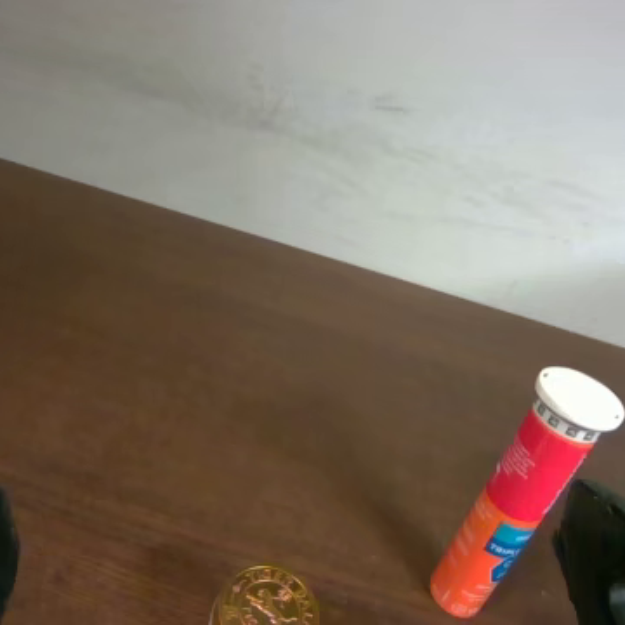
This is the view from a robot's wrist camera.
The white cap, left of the hand or right of it?

right

How far does the hand need to go straight ahead to be even with the white cap in inches? No need to be exact. Spell it out.

four inches

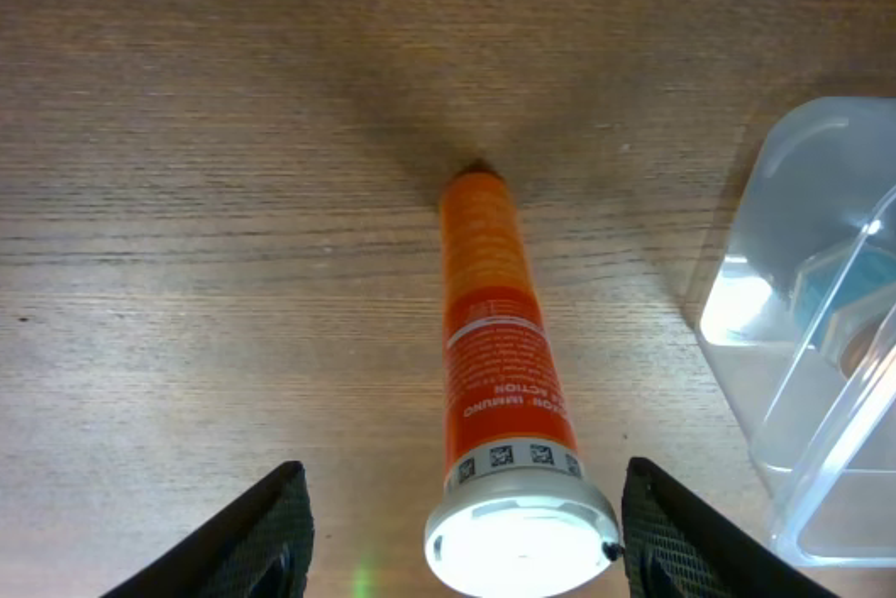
The container at (878, 193), left of the hand or right of it?

right

How far does the hand need to go straight ahead to be even with the container at (878, 193) in inches? No need to be exact. Spell it out.

three inches

